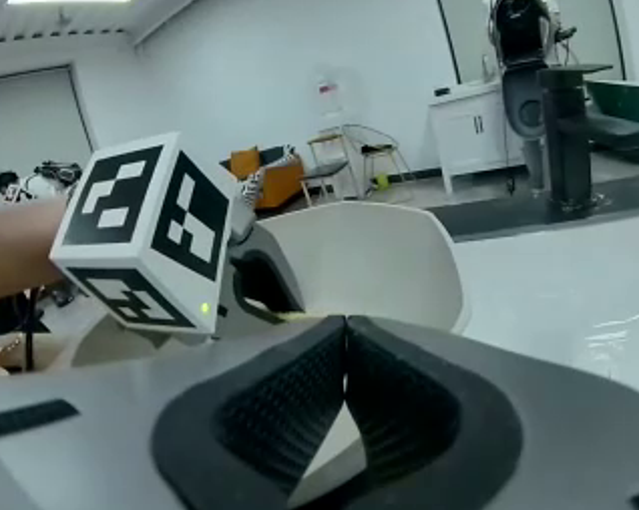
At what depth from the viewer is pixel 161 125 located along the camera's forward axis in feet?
13.192

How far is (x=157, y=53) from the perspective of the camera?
3429 mm

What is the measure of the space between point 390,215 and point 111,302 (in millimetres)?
239

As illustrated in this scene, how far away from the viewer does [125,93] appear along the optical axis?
3.617m

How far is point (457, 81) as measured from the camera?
88.52 inches

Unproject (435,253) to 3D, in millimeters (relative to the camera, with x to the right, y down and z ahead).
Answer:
(92, 2, 236)

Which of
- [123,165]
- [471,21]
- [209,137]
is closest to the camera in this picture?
[123,165]

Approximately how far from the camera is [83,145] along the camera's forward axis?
3380mm

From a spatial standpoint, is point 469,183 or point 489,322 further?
point 469,183

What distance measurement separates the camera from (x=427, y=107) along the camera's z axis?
2.474 metres

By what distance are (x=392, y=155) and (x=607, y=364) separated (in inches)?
115.49

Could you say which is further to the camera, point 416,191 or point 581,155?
point 416,191

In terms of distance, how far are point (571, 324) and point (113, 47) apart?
5333 millimetres

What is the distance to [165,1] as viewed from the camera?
2.845 metres

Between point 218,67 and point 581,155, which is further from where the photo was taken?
point 218,67

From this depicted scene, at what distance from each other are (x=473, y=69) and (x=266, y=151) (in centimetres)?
245.1

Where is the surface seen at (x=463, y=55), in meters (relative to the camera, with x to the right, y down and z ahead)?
(1.292, -1.742, 2.120)

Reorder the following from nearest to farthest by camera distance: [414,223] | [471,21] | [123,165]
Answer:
[123,165] → [414,223] → [471,21]

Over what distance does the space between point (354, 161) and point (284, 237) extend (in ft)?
8.405

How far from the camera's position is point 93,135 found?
341.2 cm

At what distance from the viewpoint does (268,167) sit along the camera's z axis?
300.2 cm

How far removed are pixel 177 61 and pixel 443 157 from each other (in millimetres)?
3645

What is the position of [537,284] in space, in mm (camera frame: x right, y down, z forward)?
(223, 41, 277)
